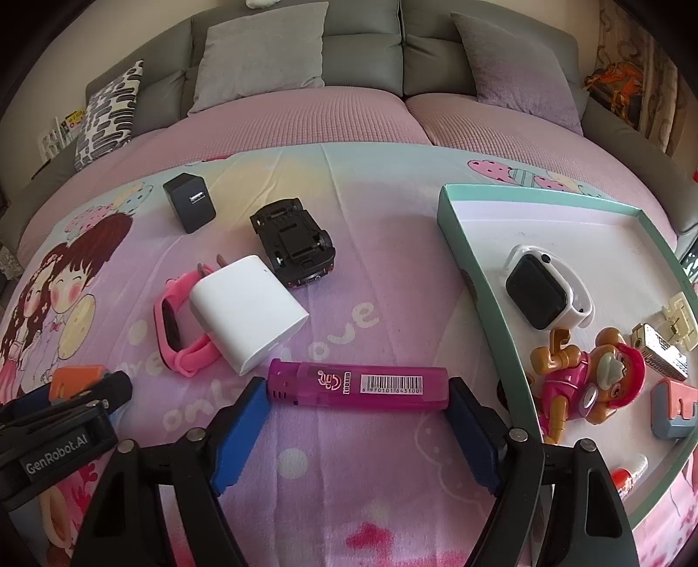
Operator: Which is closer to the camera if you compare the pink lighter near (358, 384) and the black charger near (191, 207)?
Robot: the pink lighter
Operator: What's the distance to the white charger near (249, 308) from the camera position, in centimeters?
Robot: 10.9 centimeters
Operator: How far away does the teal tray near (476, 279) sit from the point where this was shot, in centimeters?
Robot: 12.7 centimeters
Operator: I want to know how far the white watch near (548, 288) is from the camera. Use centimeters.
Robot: 11.0 centimeters
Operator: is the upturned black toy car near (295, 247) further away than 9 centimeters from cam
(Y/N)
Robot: Y
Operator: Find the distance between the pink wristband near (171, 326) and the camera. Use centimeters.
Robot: 12.8 centimeters
